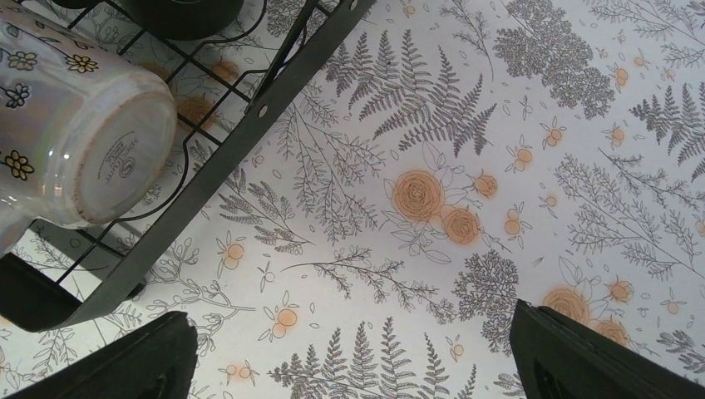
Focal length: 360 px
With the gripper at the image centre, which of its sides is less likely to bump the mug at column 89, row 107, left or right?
right

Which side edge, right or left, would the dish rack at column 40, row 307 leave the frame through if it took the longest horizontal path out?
right

